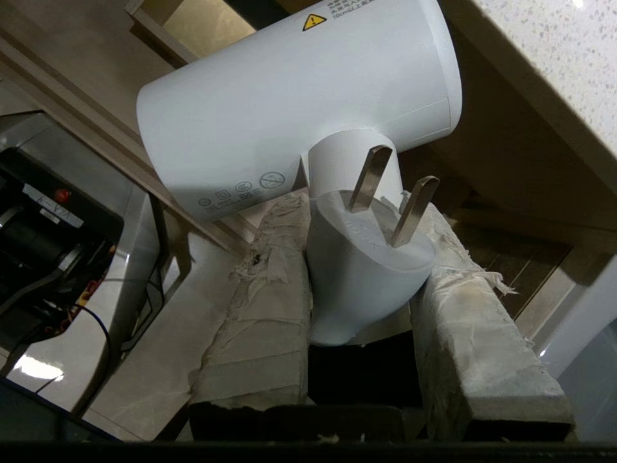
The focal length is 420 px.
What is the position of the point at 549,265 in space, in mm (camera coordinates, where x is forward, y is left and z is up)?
(658, -390, -56)

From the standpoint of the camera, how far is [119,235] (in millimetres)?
856

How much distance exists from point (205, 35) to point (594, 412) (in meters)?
1.412

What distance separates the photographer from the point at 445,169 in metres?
0.801

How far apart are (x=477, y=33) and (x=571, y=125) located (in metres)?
0.123

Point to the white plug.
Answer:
(358, 271)

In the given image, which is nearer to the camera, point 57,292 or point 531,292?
point 531,292

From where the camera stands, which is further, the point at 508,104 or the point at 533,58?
the point at 508,104

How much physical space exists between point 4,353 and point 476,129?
1.070m

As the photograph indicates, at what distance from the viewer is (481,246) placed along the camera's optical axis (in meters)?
0.851

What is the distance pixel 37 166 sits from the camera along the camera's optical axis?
31.78 inches

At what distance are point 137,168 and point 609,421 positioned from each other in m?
1.315

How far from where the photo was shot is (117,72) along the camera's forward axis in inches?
31.01

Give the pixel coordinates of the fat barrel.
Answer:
(293, 108)

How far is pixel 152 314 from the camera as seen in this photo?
3.006 feet

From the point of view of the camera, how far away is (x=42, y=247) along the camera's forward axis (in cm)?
85.6

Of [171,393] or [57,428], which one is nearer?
[57,428]

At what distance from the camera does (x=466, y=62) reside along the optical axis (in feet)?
1.450

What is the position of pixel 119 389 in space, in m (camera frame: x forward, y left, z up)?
(1.098, 0.496, -0.414)
